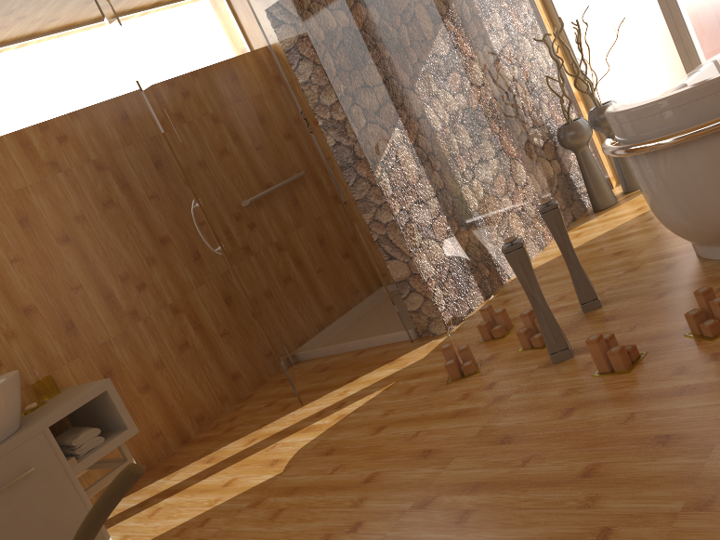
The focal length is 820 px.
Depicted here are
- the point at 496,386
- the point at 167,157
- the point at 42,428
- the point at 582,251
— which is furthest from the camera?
the point at 167,157

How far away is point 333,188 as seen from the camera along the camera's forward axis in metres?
5.32

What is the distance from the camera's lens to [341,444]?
317 centimetres

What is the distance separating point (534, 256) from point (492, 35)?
1269mm

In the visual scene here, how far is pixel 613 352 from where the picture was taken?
8.65 feet

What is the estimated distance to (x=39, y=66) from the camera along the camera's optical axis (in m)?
4.24

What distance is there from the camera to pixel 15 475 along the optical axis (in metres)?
3.12

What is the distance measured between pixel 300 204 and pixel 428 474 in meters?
2.78

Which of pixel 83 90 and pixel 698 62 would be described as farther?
pixel 698 62

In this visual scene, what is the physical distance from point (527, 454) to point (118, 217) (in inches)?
103

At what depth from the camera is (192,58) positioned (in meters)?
4.93

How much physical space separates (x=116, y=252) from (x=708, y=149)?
9.12 feet

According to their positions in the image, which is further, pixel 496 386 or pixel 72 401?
pixel 72 401

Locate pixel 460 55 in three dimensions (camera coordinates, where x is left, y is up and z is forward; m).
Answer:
(-0.53, 1.14, 4.40)

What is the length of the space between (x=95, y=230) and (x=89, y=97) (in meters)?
0.80

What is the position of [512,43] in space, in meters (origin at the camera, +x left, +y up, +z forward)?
(-0.88, 1.31, 4.78)

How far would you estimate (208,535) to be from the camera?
115 inches

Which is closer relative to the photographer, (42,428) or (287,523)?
(287,523)

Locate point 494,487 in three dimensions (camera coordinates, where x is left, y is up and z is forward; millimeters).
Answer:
(-377, -609, 2314)

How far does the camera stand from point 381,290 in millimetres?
5364

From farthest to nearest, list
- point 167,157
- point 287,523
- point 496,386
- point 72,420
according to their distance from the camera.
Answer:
point 167,157 → point 72,420 → point 496,386 → point 287,523

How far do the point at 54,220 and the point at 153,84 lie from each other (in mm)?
1023

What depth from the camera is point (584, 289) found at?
330 cm
